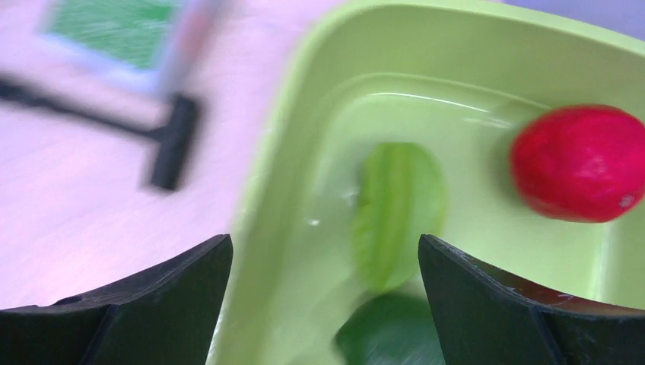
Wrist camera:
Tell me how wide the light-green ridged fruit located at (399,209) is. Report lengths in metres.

about 0.054 metres

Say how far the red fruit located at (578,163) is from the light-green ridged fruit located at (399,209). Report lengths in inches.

about 4.0 inches

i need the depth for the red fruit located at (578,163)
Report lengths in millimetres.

about 180 millimetres

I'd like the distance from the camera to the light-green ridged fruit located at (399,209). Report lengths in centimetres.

about 20.1 centimetres

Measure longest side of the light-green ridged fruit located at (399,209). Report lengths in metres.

about 0.095 metres

